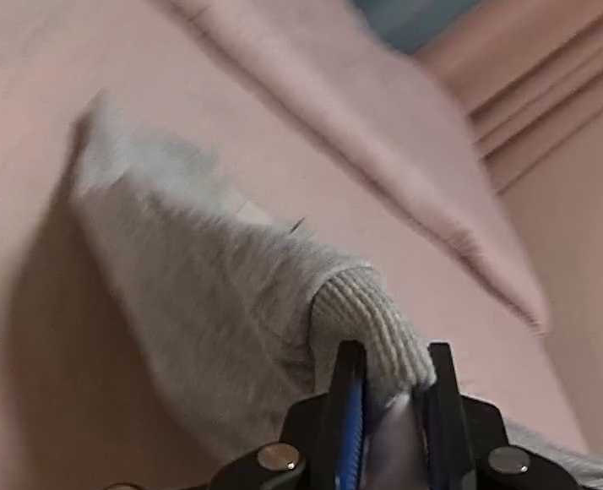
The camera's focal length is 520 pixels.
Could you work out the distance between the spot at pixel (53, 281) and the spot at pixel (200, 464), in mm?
Around 151 millimetres, point to point.
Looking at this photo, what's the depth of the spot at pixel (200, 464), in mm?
The spot at pixel (200, 464) sits about 317 millimetres away.
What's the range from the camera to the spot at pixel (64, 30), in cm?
About 46.1 centimetres from the camera.
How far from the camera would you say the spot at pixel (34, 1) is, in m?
0.438 metres.
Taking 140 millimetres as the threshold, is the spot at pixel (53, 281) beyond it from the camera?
Yes.
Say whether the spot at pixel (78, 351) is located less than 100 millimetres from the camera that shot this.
No.
